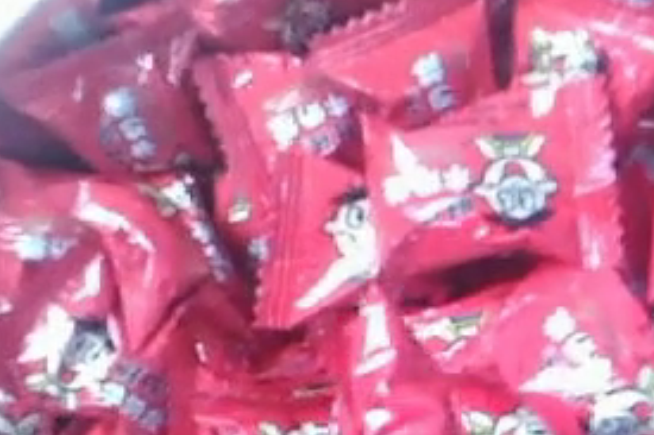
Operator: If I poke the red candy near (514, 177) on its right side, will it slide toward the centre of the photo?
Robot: Yes
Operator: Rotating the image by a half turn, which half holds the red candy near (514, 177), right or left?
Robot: Left
